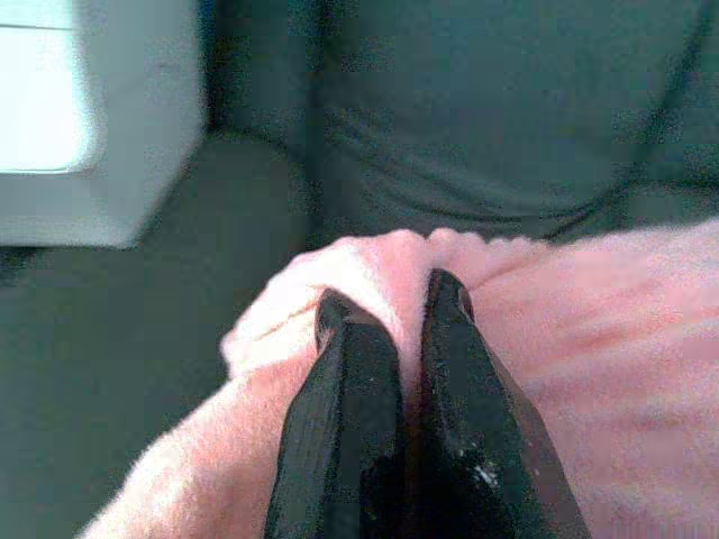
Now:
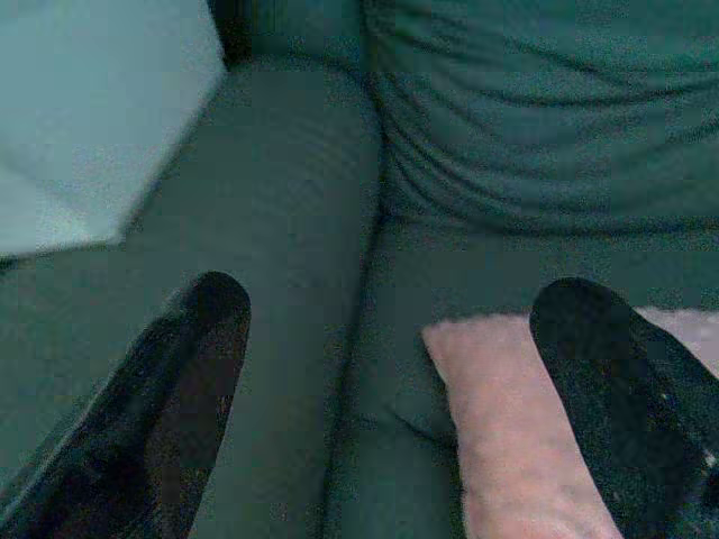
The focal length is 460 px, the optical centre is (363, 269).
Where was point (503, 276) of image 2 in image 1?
hidden
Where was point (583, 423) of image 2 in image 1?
on the gripper
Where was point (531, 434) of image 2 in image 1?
hidden
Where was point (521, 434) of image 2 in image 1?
hidden
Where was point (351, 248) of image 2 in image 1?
hidden
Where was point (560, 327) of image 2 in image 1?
on the gripper
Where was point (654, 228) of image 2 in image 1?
hidden
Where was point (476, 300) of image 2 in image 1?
hidden
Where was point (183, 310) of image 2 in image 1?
on the gripper
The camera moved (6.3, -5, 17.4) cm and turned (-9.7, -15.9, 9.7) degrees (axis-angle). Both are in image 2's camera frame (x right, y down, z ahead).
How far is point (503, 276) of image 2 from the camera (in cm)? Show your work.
Same point in image 1: hidden, so can't triangulate
Depth ≈ 40.8 cm
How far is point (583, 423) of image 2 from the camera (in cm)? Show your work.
Same point in image 1: it moves with the camera, so can't triangulate
Depth ≈ 8.5 cm
